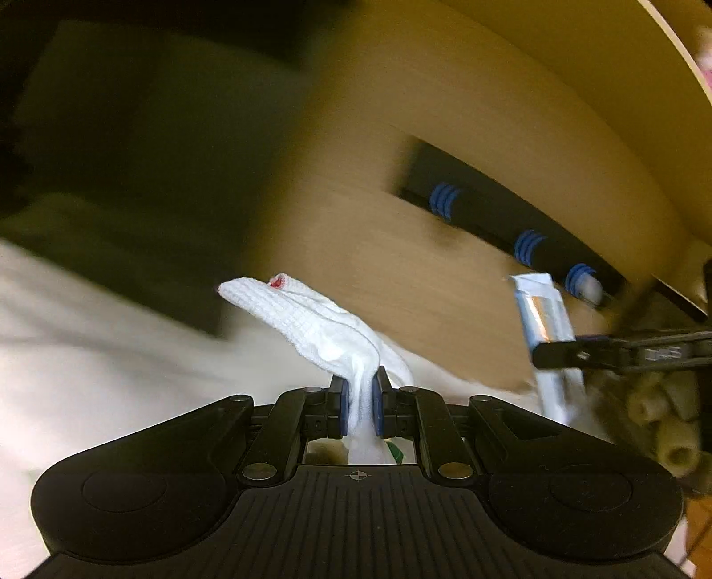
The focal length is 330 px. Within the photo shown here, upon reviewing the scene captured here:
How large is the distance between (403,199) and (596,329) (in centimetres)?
46.7

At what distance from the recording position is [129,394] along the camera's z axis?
28.7cm

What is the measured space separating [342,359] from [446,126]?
0.361 m

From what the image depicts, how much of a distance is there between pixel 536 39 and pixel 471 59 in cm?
9.5

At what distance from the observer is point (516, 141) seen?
0.373 metres

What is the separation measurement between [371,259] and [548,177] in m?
0.288

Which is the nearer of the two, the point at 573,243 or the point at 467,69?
the point at 467,69

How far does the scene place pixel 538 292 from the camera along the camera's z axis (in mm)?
206

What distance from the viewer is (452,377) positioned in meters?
0.552

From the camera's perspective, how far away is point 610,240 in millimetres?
432

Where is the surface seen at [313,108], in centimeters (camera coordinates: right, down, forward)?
(-5.4, -22.6, 35.7)

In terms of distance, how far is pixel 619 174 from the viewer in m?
0.379

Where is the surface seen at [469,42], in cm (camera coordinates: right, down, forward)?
(14.2, -32.1, 31.2)

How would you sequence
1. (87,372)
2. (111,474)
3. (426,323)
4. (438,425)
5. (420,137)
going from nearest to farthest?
(111,474)
(438,425)
(87,372)
(420,137)
(426,323)

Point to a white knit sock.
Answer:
(312, 319)

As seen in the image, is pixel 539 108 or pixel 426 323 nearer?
pixel 539 108

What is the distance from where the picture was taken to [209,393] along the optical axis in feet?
1.156

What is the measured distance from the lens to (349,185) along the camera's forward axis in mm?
410
